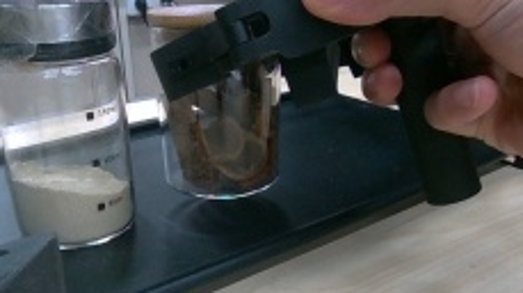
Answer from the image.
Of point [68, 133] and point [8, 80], point [68, 133] is lower.
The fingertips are 7.4 cm off the tabletop.
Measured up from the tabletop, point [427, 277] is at 0.0 cm.
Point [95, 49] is 9.9 cm above the tabletop.
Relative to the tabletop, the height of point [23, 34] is 10.7 cm.
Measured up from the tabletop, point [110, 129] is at 6.5 cm.
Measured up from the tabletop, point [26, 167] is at 5.3 cm.
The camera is 13.4 cm above the tabletop.
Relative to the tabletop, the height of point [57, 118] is 7.4 cm.
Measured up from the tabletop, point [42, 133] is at 6.8 cm.
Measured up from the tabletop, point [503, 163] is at 0.0 cm.
